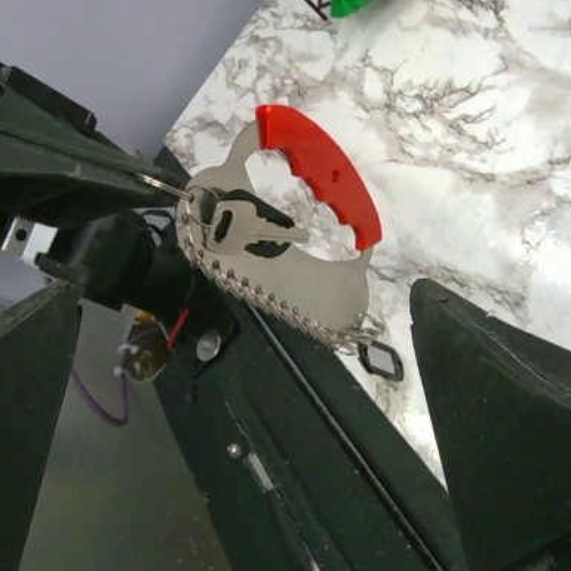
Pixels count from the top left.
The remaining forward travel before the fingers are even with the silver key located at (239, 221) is 2.8 inches.
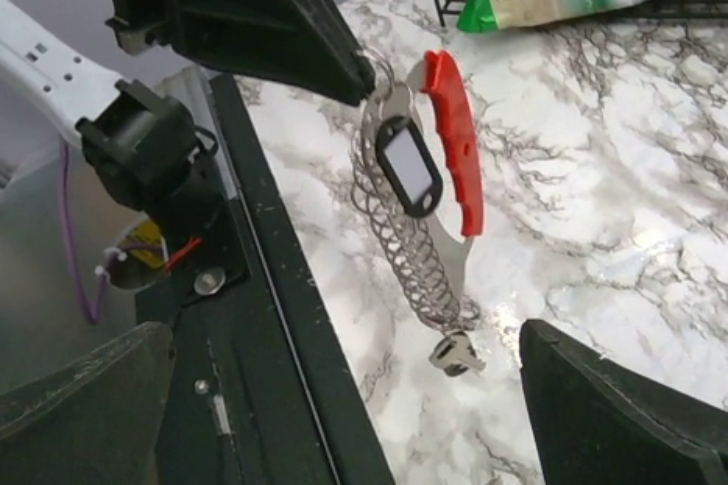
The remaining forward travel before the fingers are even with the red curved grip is 6.0 inches.
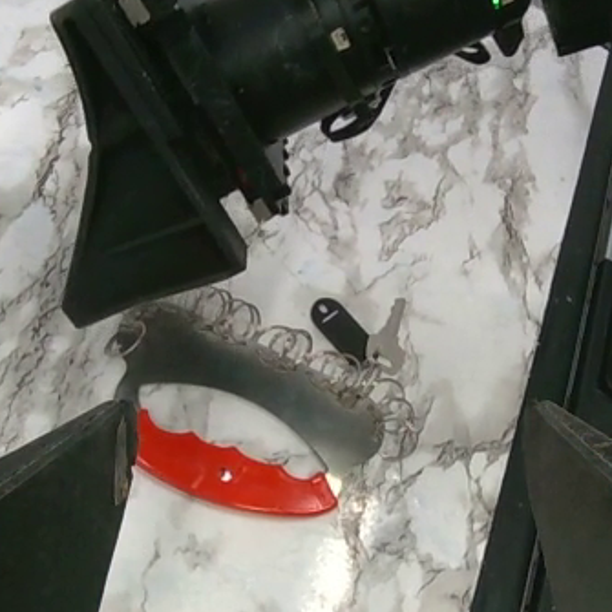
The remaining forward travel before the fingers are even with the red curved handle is 3.5 inches.
